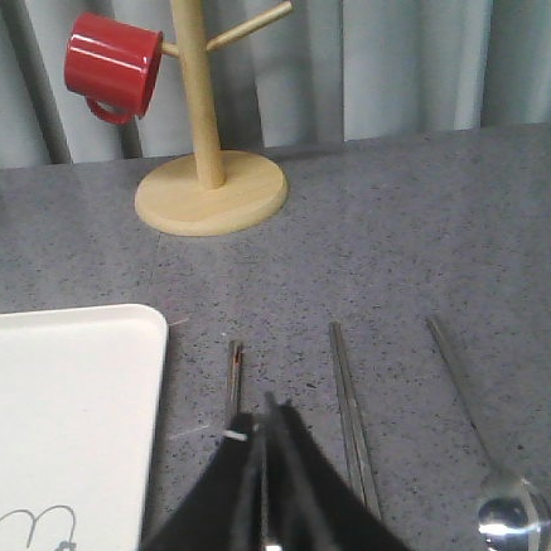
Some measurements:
Lining up the fingers on the oval-bowled spoon seen at 515,517 means moving them thirteen centimetres right and fifteen centimetres down.
Along the tool axis, the oval-bowled spoon seen at 515,517 sits beyond the tool tip by sixteen centimetres.
